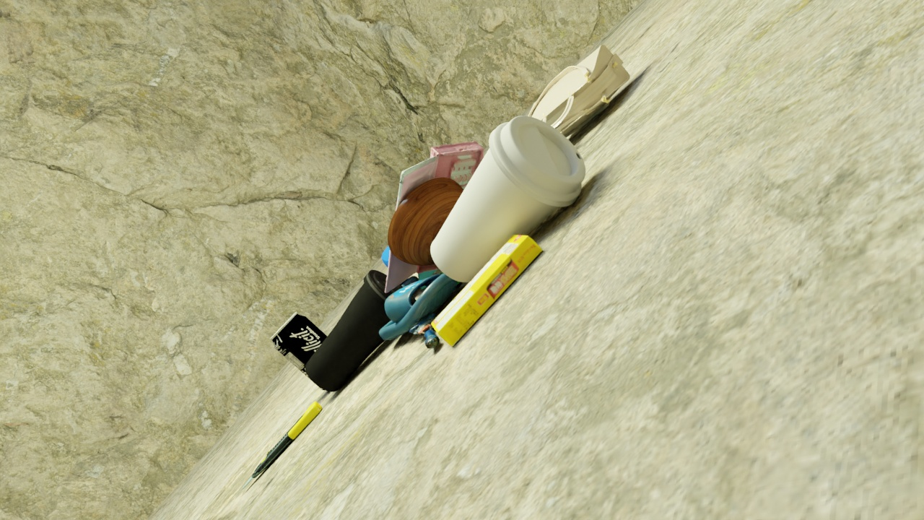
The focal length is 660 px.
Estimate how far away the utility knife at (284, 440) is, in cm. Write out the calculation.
Edge pixels: (319, 404), (242, 487)
Real size across the view ≈ 19.4 cm
Apparent size = sqrt((319 - 242)^2 + (487 - 404)^2) = 113 px
Depth = focal length * real size / apparent size = 660 * 19.4 / 113 = 113.3 cm
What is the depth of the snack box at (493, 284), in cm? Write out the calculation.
Edge pixels: (531, 238), (439, 338)
Real size across the view ≈ 15.9 cm
Apparent size = sqrt((531 - 439)^2 + (338 - 238)^2) = 136 px
Depth = focal length * real size / apparent size = 660 * 15.9 / 136 = 77.2 cm
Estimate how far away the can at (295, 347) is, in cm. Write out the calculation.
Edge pixels: (282, 325), (314, 353)
Real size across the view ≈ 7.9 cm
Apparent size = sqrt((314 - 282)^2 + (353 - 325)^2) = 43 px
Depth = focal length * real size / apparent size = 660 * 7.9 / 43 = 121.3 cm
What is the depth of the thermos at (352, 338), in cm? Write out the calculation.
Edge pixels: (385, 276), (313, 382)
Real size across the view ≈ 22.0 cm
Apparent size = sqrt((385 - 313)^2 + (382 - 276)^2) = 128 px
Depth = focal length * real size / apparent size = 660 * 22.0 / 128 = 113.4 cm
